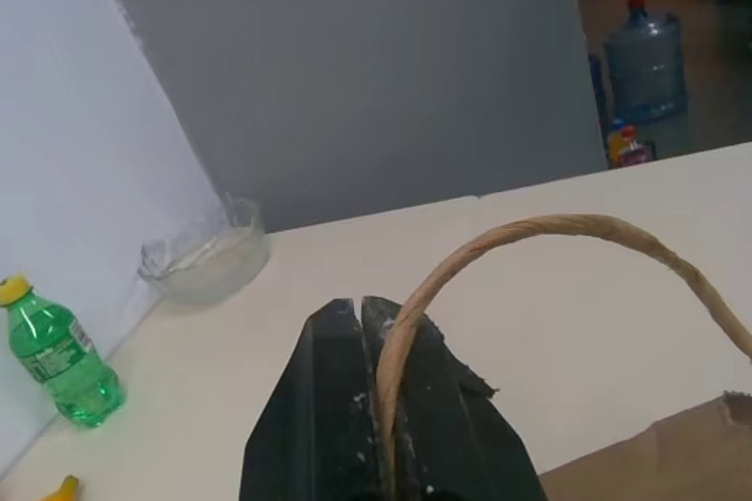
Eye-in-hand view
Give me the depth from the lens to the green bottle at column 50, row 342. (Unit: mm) The distance between the lens and the green bottle at column 50, row 342 is 511 mm.
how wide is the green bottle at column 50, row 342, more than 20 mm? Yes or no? Yes
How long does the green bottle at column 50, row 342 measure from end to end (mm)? The real-world length of the green bottle at column 50, row 342 comes to approximately 163 mm.
